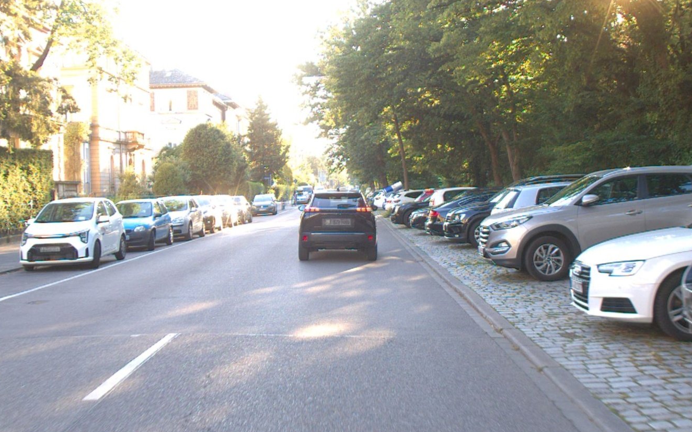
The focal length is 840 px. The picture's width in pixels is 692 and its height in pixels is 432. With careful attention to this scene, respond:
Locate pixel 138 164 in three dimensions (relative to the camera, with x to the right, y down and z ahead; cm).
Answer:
(-1690, -401, 6811)

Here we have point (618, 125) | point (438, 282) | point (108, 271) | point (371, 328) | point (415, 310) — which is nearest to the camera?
point (371, 328)

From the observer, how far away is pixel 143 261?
66.4 ft

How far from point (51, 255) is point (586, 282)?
12280 millimetres

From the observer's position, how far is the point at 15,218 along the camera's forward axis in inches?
1121

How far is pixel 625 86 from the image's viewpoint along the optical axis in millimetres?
24849

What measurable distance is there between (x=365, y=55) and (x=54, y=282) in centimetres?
2584

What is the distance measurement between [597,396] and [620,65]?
67.6 ft

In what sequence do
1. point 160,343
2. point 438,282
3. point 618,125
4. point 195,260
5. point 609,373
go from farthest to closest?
point 618,125 → point 195,260 → point 438,282 → point 160,343 → point 609,373

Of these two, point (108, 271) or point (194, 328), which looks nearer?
point (194, 328)

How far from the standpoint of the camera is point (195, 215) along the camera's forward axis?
29136mm

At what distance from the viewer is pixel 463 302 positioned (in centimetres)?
1204

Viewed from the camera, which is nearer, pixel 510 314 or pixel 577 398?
pixel 577 398

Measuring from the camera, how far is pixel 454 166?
46.7m

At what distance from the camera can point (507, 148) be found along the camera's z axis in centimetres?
4007

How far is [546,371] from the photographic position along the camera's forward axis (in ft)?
24.1

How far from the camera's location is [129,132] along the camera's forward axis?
6475 cm

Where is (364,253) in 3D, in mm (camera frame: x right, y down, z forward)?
(397, 771, 18594)

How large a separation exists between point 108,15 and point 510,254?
77.0ft

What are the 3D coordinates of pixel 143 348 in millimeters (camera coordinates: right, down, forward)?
(-2012, 1256, 8369)

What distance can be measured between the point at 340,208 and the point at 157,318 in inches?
310

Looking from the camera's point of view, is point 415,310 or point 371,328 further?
point 415,310

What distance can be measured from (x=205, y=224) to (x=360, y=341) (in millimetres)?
22915
